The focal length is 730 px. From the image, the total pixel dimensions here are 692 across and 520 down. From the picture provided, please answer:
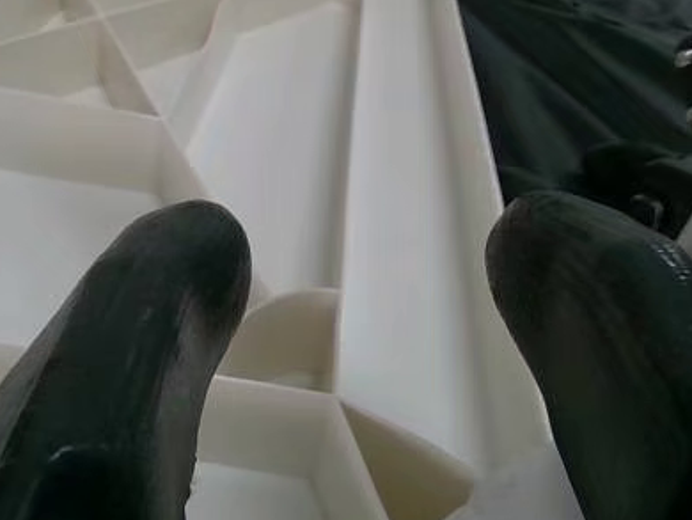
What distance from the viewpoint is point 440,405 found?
16.8 cm

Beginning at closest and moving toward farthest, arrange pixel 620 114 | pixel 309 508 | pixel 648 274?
1. pixel 648 274
2. pixel 309 508
3. pixel 620 114

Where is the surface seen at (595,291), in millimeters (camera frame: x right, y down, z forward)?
(25, 3, 74)

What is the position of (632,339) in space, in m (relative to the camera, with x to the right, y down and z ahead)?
(0.026, 0.007, 0.068)

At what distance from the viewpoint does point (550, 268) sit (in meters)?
0.083

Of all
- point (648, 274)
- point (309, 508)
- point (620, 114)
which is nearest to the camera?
point (648, 274)

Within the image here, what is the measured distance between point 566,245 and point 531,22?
57.6 cm

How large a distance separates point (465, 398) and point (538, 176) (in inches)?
9.05

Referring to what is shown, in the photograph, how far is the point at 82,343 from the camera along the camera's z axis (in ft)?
0.209

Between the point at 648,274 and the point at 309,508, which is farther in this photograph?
the point at 309,508

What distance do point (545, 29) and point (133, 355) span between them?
599 millimetres

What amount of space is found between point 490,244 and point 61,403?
6.4 centimetres

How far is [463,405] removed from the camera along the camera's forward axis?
17.0 cm

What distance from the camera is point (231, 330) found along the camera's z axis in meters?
0.097

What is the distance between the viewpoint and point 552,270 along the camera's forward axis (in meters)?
0.082

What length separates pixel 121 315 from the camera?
2.64 inches

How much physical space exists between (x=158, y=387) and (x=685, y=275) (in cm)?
5.0

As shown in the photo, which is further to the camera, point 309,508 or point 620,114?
point 620,114

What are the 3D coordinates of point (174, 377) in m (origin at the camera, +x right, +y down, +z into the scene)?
(-0.016, 0.011, 0.069)

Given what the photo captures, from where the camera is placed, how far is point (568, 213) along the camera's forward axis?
0.278 ft

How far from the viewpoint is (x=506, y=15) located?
613 millimetres
